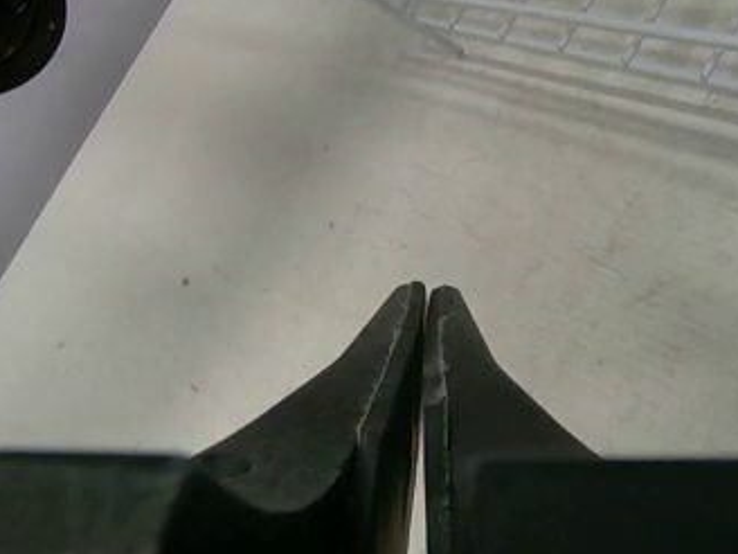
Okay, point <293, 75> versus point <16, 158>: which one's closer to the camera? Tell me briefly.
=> It looks like point <293, 75> is nearer.
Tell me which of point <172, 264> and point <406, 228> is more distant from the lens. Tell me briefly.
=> That's point <172, 264>.
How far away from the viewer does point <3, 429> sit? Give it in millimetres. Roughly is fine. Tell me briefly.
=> The camera is 533 mm from point <3, 429>.
